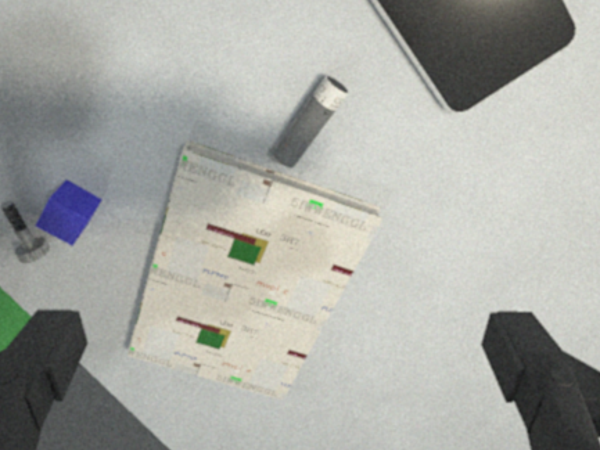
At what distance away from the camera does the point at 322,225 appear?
29.4cm

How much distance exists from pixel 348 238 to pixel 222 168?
0.083 meters

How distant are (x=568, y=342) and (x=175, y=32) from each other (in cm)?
31.6

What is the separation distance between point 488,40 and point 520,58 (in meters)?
0.018

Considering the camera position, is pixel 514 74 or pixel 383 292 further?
pixel 383 292

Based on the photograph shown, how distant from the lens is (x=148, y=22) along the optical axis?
24.8 cm

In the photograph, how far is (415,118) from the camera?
27.0 cm

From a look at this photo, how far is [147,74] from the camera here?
0.262m

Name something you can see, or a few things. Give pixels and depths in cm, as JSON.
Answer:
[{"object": "cube", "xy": [68, 212], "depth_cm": 28.3}, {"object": "phone", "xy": [469, 15], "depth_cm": 23.4}, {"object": "bolt", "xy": [29, 243], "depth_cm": 31.0}, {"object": "battery", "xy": [311, 121], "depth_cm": 25.8}, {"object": "book", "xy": [247, 270], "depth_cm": 31.4}]

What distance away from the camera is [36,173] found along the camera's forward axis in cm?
29.7

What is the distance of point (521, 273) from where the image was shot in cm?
32.3

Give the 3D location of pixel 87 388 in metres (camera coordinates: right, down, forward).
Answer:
(-0.590, 0.455, 1.419)

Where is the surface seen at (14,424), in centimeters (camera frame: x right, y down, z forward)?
(-5.7, 4.0, 10.2)

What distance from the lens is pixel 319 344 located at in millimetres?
363

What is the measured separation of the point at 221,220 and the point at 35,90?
4.76 inches

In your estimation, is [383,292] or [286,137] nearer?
[286,137]

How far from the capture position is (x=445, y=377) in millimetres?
376
